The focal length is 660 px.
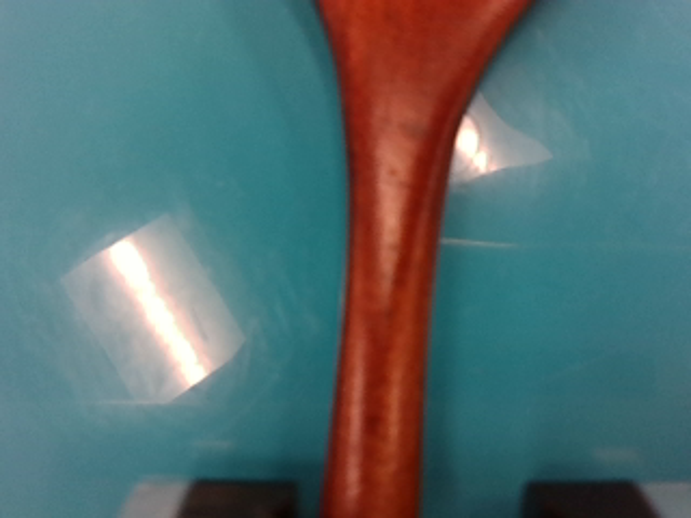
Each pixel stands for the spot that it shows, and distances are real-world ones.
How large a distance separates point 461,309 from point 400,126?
20mm

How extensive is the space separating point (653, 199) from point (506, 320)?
0.065 feet

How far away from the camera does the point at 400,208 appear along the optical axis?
0.215 feet

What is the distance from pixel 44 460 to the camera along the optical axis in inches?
2.78

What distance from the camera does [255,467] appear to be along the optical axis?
6.9cm

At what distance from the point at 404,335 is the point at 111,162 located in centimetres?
3.8

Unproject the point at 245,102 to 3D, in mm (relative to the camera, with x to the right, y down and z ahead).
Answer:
(-12, -17, 74)

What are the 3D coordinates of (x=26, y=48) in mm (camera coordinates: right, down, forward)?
(-38, -24, 76)

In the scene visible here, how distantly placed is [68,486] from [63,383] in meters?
0.011

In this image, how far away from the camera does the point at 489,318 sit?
7.0cm

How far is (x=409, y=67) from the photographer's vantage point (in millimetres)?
65

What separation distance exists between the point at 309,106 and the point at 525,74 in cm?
2.4

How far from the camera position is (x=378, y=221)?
0.215ft

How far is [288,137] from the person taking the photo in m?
0.073

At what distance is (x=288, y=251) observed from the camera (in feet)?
0.235

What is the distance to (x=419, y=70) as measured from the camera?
66 millimetres

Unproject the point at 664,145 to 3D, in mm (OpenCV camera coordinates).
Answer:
(33, -12, 70)
